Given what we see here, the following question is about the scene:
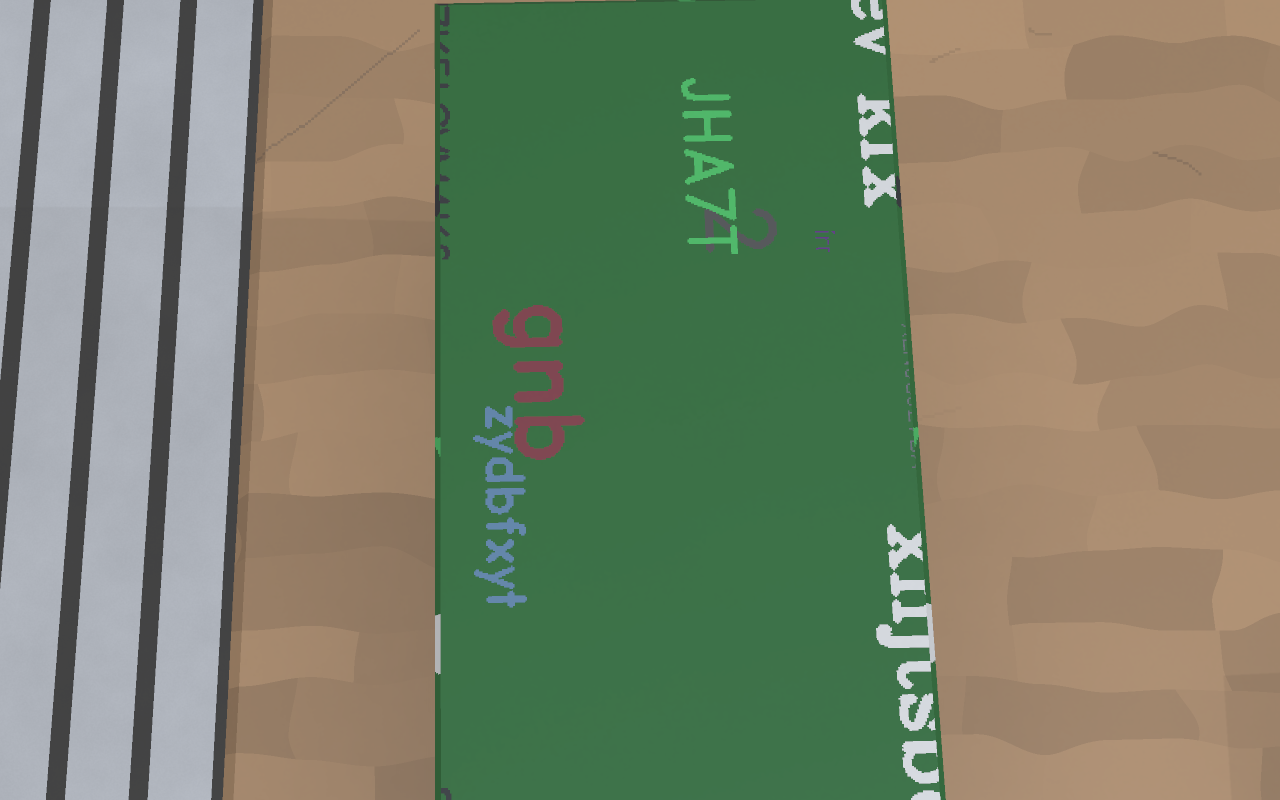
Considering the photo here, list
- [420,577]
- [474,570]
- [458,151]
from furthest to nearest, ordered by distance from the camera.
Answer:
[420,577], [458,151], [474,570]

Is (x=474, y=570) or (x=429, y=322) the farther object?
(x=429, y=322)

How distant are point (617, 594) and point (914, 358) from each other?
116mm

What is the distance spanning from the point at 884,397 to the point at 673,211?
1.56 inches

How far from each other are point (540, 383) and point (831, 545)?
45 mm

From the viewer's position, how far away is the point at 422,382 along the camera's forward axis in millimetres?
439

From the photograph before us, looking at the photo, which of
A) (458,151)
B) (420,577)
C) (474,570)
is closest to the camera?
(474,570)

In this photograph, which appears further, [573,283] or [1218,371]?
[1218,371]

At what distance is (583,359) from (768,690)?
0.052 m

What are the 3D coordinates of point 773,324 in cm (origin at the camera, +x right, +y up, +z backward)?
(1.8, 1.0, -35.8)

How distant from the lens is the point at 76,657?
1.130 meters

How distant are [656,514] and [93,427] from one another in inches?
33.81

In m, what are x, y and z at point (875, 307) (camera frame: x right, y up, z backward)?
(0.032, 0.013, -0.359)

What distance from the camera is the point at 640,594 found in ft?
1.125

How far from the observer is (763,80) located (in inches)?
14.65

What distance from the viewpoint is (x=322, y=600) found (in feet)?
1.394

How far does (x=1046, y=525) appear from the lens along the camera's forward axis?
0.432 m

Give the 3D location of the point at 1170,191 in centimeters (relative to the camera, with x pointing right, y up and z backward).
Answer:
(9.2, 3.6, -45.5)

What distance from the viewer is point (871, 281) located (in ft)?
1.183

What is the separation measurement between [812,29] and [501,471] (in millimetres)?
81

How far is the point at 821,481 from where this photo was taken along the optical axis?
349mm

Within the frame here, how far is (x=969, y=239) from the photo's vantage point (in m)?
0.451
